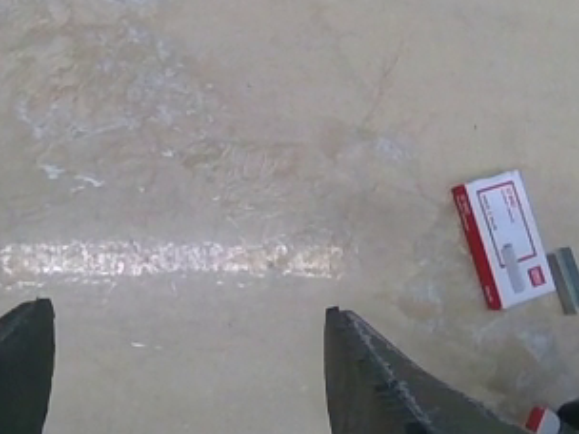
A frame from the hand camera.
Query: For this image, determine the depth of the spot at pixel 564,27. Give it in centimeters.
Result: 46.6 cm
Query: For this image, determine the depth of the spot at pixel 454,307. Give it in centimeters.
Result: 39.5 cm
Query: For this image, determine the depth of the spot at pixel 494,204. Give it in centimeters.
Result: 40.5 cm
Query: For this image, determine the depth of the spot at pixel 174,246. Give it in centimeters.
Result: 33.4 cm
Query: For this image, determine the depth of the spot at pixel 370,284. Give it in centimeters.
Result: 37.5 cm
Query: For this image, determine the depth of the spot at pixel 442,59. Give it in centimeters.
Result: 42.0 cm
